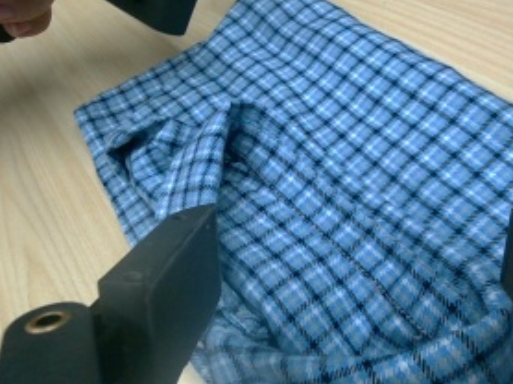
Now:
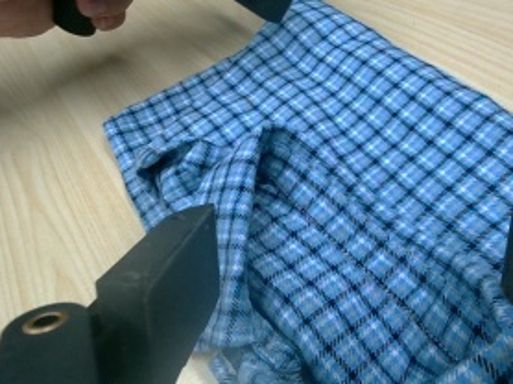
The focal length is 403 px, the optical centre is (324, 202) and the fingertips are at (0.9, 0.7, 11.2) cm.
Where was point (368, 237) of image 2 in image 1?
[335, 209]
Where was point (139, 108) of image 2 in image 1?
[110, 95]
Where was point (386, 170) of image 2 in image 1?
[352, 144]
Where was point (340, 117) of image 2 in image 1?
[307, 94]
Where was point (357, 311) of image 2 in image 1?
[322, 280]
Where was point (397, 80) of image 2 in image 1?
[363, 55]
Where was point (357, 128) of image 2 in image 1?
[324, 104]
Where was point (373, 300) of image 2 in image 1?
[339, 270]
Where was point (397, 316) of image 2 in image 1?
[363, 287]
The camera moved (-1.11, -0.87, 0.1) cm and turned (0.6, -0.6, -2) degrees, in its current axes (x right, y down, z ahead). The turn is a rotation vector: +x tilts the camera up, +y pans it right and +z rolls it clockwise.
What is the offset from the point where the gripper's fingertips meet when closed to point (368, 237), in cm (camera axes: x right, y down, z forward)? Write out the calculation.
Match in image 1: (335, 209)
Lens distortion: small
With the camera's turn undone = (335, 209) rotated by (-0.6, 0.6, 2) degrees = (339, 214)
Shift in x = 339 − 368 = -29 px
Pixels from centre = 339 − 324 = 15 px
Depth = (focal length × move right − pixels from centre × move ahead) / shift = (403 × (-1.11) − 15 × 0.1) / (-29) = (-447.33 − 1.5) / (-29) = -448.83 / (-29) = 15.5 cm
Right of the camera = (x − centre x) × depth / focal length = (368 − 324) × 15.5 / 403 = 1.7 cm
Down from the camera = (y − centre y) × depth / focal length = (237 − 202) × 15.5 / 403 = 1.3 cm
Offset = (right, down, depth) − fingertips = (1.7, 1.3, 15.5) − (0.9, 0.7, 11.2) = (0.8, 0.6, 4.3) cm
If I closed now, would that point be between the fingertips? no
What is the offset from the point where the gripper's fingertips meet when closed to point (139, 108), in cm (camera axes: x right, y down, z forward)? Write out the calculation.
Match in image 1: (110, 95)
Lens distortion: small
With the camera's turn undone = (110, 95) rotated by (-0.6, 0.6, 2) degrees = (120, 93)
Shift in x = 120 − 139 = -19 px
Pixels from centre = 120 − 324 = -204 px
Depth = (focal length × move right − pixels from centre × move ahead) / shift = (403 × (-1.11) − (-204) × 0.1) / (-19) = (-447.33 − (-20.4)) / (-19) = -426.93 / (-19) = 22.5 cm
Right of the camera = (x − centre x) × depth / focal length = (139 − 324) × 22.5 / 403 = -10.3 cm
Down from the camera = (y − centre y) × depth / focal length = (108 − 202) × 22.5 / 403 = -5.2 cm
Offset = (right, down, depth) − fingertips = (-10.3, -5.2, 22.5) − (0.9, 0.7, 11.2) = (-11.2, -5.9, 11.3) cm
If I closed now, would that point be between the fingertips? no
